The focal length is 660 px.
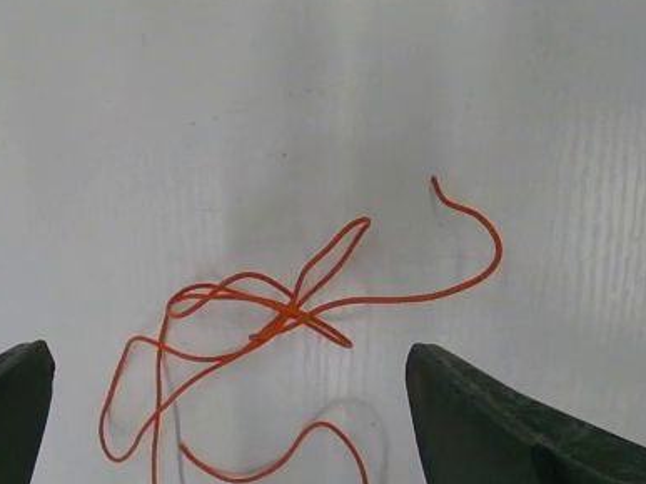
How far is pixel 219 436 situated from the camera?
0.837 ft

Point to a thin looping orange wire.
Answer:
(282, 321)

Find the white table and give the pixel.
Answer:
(583, 24)

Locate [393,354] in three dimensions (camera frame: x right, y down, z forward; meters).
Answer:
(0.025, 0.041, 0.237)

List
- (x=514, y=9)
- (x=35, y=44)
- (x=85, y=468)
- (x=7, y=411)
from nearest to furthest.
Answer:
1. (x=7, y=411)
2. (x=514, y=9)
3. (x=35, y=44)
4. (x=85, y=468)

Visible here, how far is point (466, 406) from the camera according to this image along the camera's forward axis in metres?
0.11

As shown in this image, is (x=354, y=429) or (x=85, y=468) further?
(x=85, y=468)

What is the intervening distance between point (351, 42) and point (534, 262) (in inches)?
3.72

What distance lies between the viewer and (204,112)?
0.763 feet

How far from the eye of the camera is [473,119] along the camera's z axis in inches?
8.61

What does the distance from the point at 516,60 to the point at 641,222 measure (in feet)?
0.21

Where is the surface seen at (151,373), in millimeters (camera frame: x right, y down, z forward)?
(-69, 53, 255)

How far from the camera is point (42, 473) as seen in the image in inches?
10.78

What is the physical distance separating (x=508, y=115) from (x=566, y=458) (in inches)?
6.00

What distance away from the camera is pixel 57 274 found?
25.4cm

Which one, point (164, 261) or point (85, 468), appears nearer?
point (164, 261)

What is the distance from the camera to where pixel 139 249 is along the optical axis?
24.6 cm

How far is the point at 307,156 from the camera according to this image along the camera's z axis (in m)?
0.23

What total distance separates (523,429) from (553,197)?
13.9 centimetres
